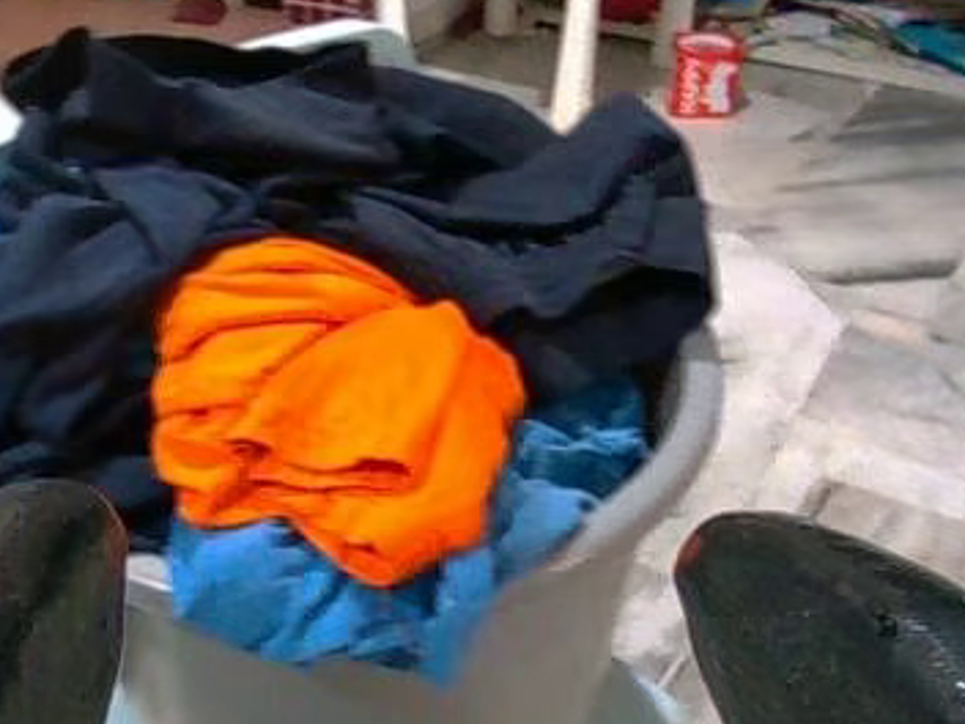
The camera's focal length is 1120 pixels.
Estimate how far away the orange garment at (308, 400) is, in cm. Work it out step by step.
Real span ~ 13.4 cm
Edges: (161, 351), (501, 466)
Apparent span = sqrt((501 - 161)**2 + (466 - 351)**2) = 359 px
Distance = focal length * real span / apparent span = 1120 * 13.4 / 359 = 41.8 cm
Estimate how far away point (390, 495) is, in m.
0.36
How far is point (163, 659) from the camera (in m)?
0.47
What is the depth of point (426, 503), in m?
0.36
